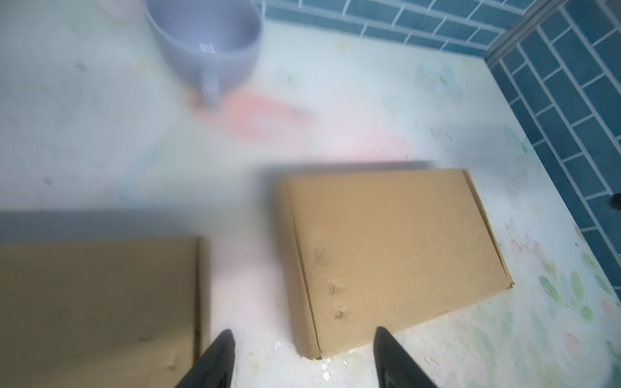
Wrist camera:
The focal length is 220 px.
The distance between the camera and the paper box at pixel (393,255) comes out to 23.8 centimeters.
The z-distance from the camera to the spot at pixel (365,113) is 37.4 centimeters.
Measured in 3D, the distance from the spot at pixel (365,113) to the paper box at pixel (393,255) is 24.4 centimeters.
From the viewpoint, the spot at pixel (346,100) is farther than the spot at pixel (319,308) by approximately 17.4 centimeters.
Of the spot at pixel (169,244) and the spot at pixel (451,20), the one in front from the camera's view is the spot at pixel (169,244).
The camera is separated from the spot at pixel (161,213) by 22.8 centimeters.
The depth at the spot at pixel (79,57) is 25.4 centimeters.
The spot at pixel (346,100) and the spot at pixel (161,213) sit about 32.0 centimeters from each other.
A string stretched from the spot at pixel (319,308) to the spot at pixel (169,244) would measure 13.6 centimeters.
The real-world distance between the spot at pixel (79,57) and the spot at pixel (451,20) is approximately 69.5 centimeters.
